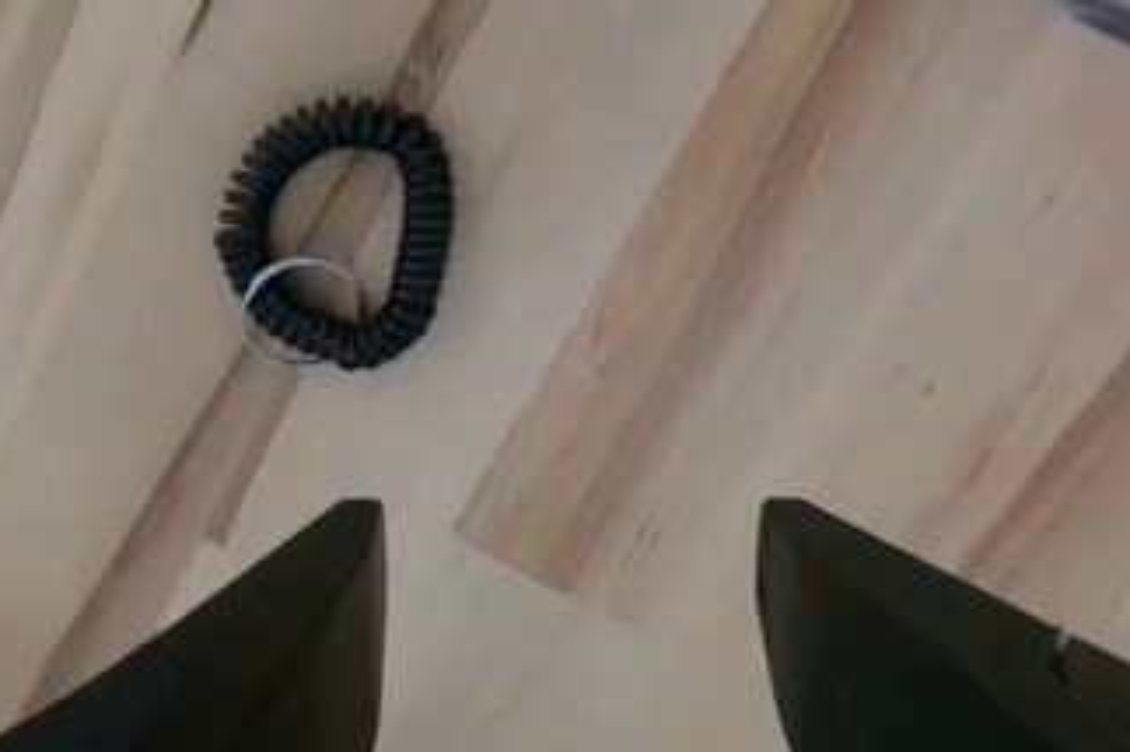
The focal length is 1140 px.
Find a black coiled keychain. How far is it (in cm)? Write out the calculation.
Position in the image: (337, 124)
Edges: (306, 360), (365, 101)
Apparent span = sqrt((365 - 306)^2 + (360 - 101)^2) = 266 px
Physical span: about 5.3 cm
Distance = focal length * physical span / apparent span = 1140 * 5.3 / 266 = 22.7 cm
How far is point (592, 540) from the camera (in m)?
0.242
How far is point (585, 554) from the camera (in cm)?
24.3
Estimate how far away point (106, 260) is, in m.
0.235
